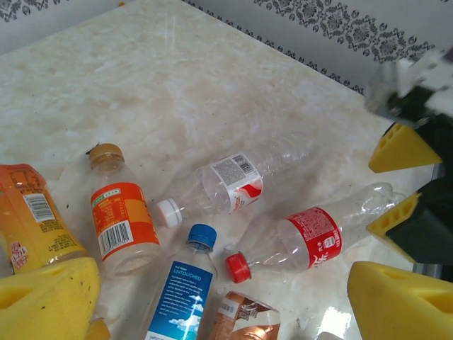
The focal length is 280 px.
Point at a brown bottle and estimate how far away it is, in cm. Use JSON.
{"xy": [241, 315], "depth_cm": 24.2}
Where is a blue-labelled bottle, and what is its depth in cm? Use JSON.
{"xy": [181, 290], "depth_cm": 25.0}
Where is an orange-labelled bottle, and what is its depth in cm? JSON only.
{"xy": [117, 224], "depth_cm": 27.1}
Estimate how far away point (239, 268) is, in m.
0.295
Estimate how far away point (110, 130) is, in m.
0.409
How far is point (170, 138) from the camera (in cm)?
41.9
